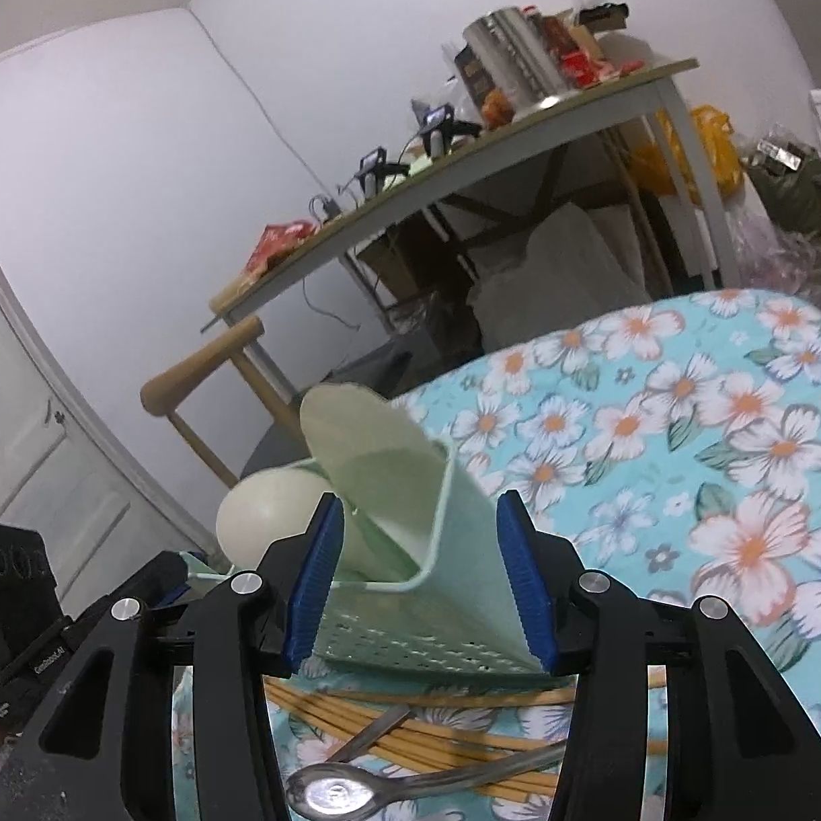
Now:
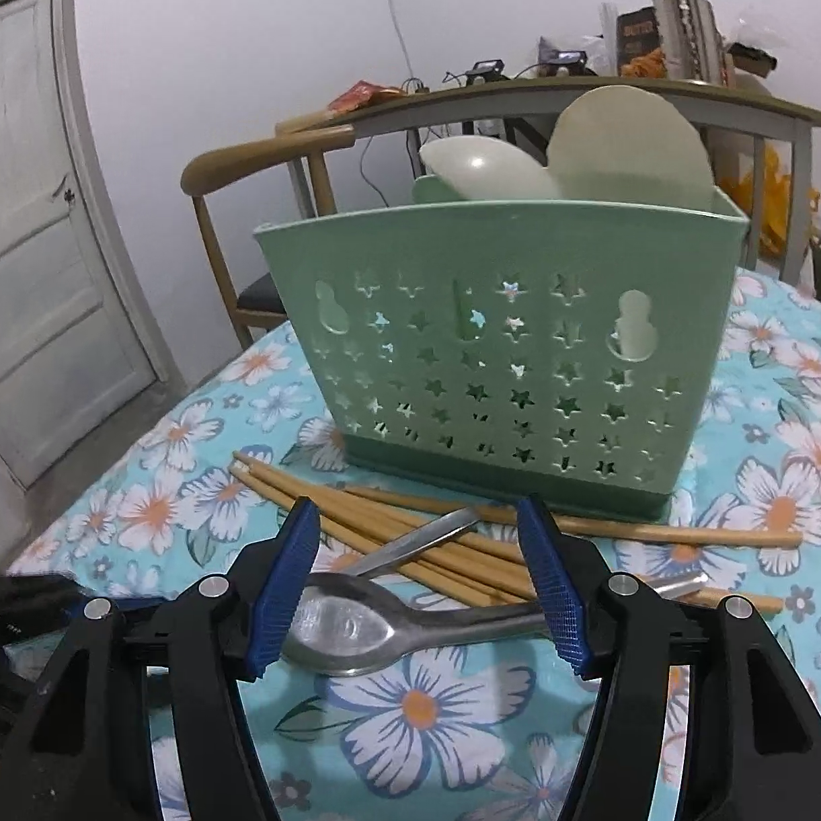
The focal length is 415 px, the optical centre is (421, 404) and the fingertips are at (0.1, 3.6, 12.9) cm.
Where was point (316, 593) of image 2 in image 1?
[317, 777]
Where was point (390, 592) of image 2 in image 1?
[364, 769]
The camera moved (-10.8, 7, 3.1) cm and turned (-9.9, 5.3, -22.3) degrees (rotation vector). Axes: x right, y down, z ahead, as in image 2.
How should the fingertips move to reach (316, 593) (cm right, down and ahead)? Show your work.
In image 1: (317, 777)
Lens distortion: too large to triangulate
Depth ≈ 15.7 cm
Right of the camera ≈ -4.4 cm
Down from the camera ≈ 7.9 cm
Offset = (right, down, depth) - fingertips = (-4.4, 7.9, 15.7) - (0.1, 3.6, 12.9) = (-4.5, 4.3, 2.8) cm
Between the fingers? no
